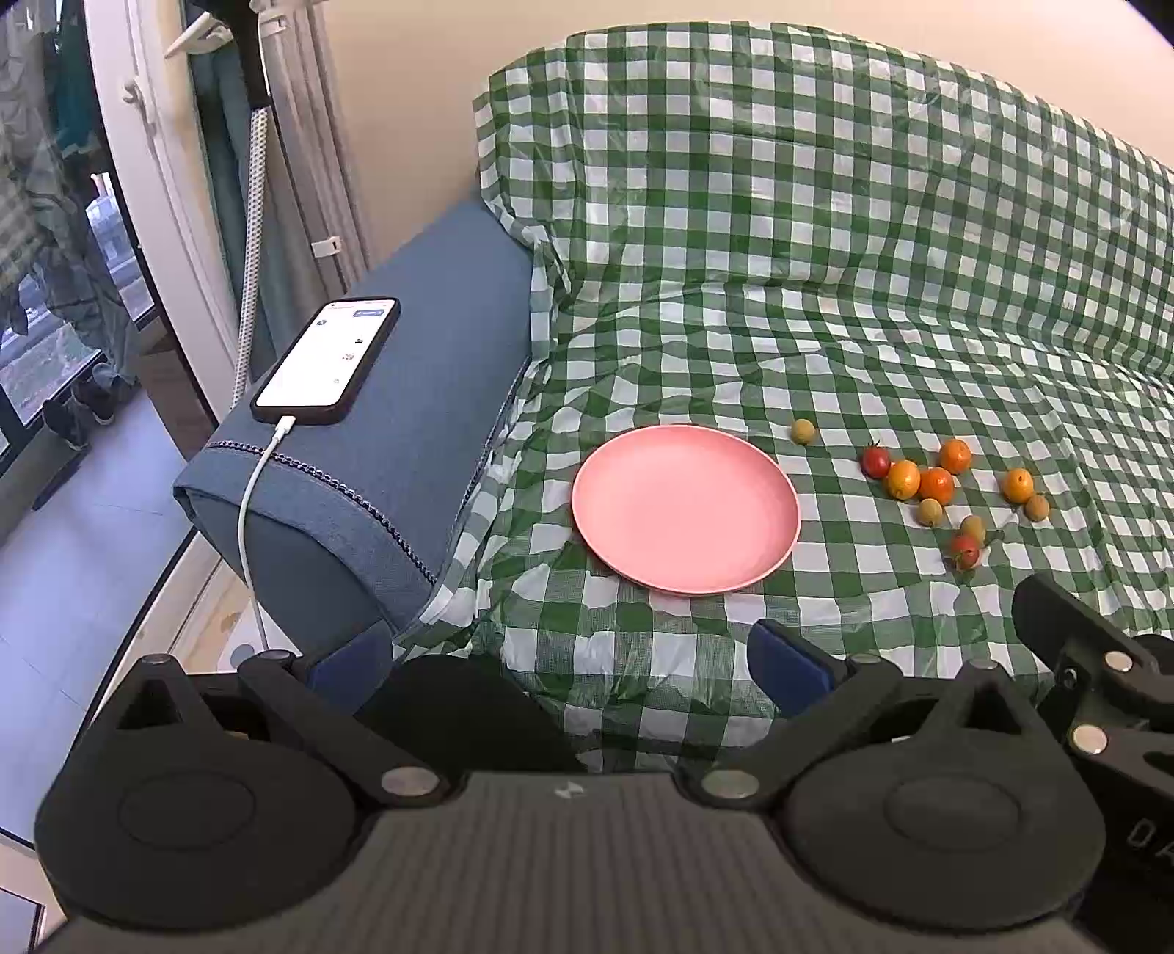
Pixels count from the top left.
**Question:** Someone sees this photo reflected in a mirror. Which half, left or right, should they look at to find the phone?
**Answer:** right

**Question:** Which vertical edge of the frame is not the closest one to the phone, right or left?
**Answer:** right

